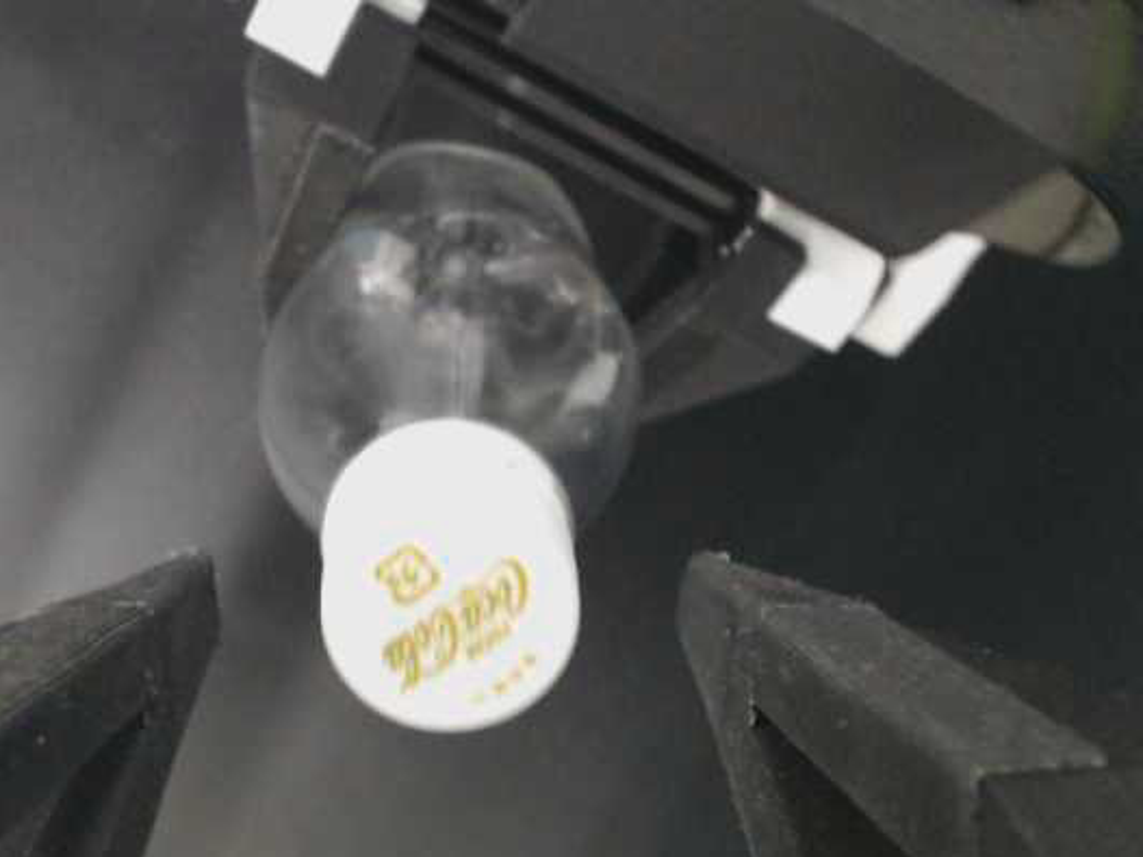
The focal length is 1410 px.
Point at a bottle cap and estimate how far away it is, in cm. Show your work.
Pixel: (452, 580)
Opposite edges: (450, 419), (450, 730)
Apparent span = 730 - 419 = 311 px
Physical span ≈ 4.0 cm
Depth = focal length * physical span / apparent span = 1410 * 4.0 / 311 = 18.1 cm
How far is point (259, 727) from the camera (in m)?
0.402
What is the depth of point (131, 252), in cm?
35.5
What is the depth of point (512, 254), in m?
0.236
